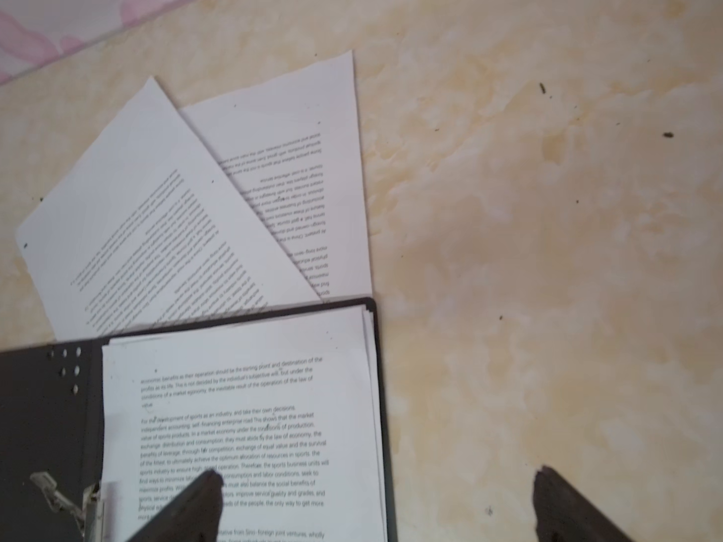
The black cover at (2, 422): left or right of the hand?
left
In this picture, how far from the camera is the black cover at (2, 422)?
approximately 29.4 cm
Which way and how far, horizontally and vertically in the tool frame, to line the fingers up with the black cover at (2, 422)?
32.7 cm to the left / 13.6 cm down
